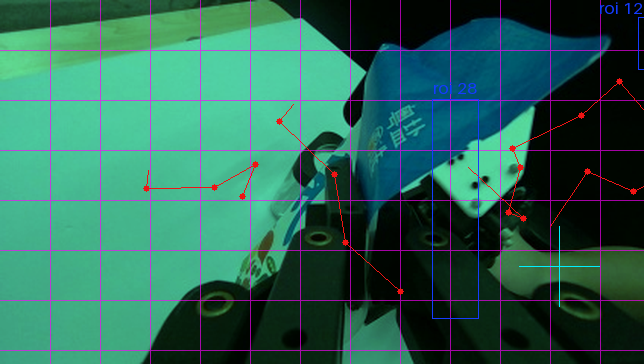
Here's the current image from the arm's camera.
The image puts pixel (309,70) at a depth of 53.3 centimetres.
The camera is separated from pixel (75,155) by 28.9 centimetres.
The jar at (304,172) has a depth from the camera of 28.0 centimetres.
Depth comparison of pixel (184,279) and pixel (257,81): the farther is pixel (257,81).
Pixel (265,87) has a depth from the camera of 45.9 centimetres.
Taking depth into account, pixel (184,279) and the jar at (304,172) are 13.1 centimetres apart.
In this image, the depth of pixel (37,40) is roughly 37.1 centimetres.
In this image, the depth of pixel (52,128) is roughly 29.5 centimetres.
